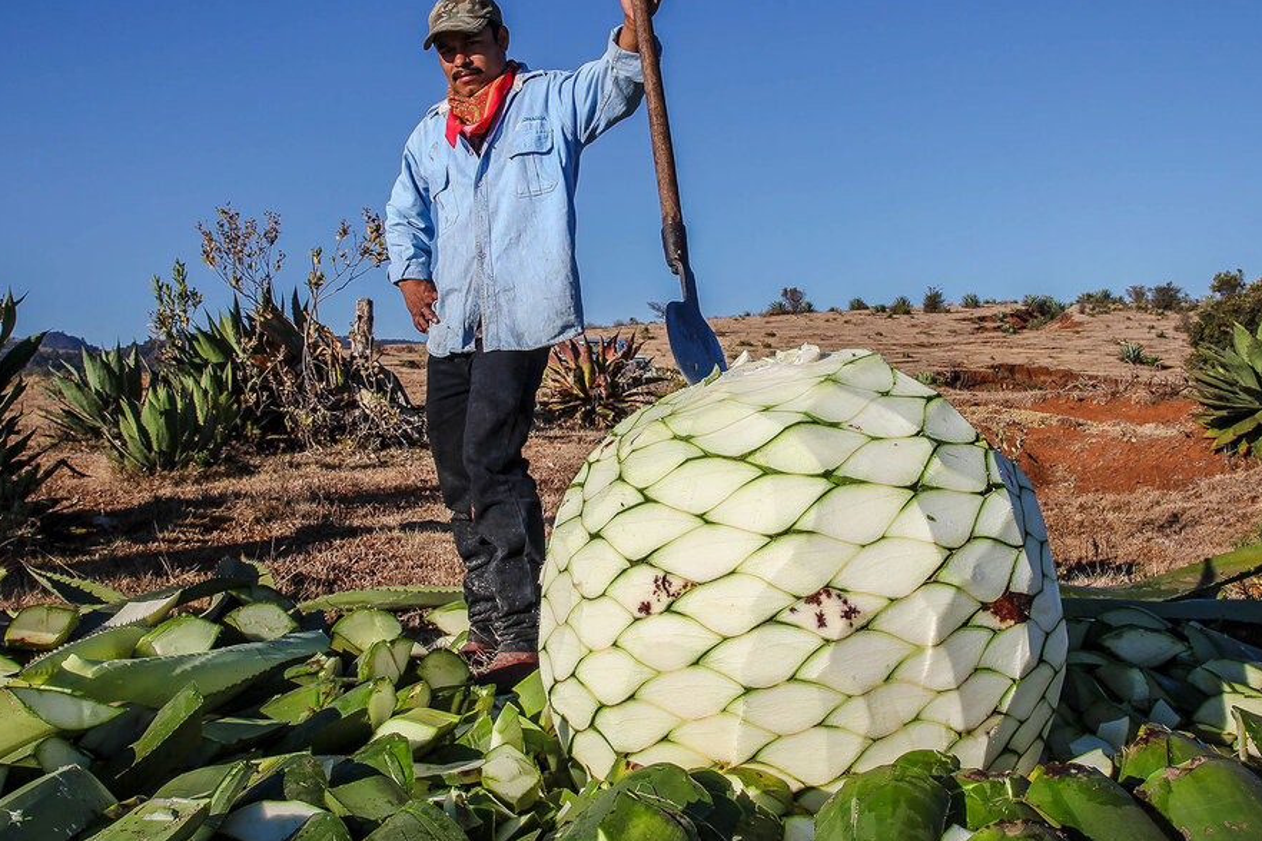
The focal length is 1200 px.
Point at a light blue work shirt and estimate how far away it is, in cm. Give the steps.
Position in the image: (505, 208)
Endpoints: (432, 352), (618, 26)
Size in pixels = sqrt((618 - 432)**2 + (352 - 26)**2) = 375 px
True size ~ 98.5 cm
Distance = focal length * true size / size in pixels = 1200 * 98.5 / 375 = 315.2 cm
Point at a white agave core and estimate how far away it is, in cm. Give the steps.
Position in the image: (801, 578)
Endpoints: (544, 578), (1055, 584)
Size in pixels = sqrt((1055 - 544)**2 + (584 - 578)**2) = 511 px
True size ~ 67.6 cm
Distance = focal length * true size / size in pixels = 1200 * 67.6 / 511 = 158.7 cm
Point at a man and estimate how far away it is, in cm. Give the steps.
Position in the image: (498, 282)
Endpoints: (482, 678), (498, 9)
Size in pixels = sqrt((498 - 482)**2 + (678 - 9)**2) = 669 px
True size ~ 175.2 cm
Distance = focal length * true size / size in pixels = 1200 * 175.2 / 669 = 314.3 cm
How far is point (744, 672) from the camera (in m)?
1.543
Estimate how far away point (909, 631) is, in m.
1.549
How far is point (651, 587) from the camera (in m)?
1.593
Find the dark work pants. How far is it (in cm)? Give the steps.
Position in the image: (491, 485)
Endpoints: (474, 353), (508, 650)
Size in pixels = sqrt((508 - 474)**2 + (650 - 353)**2) = 299 px
True size ~ 74.5 cm
Distance = focal length * true size / size in pixels = 1200 * 74.5 / 299 = 299.0 cm
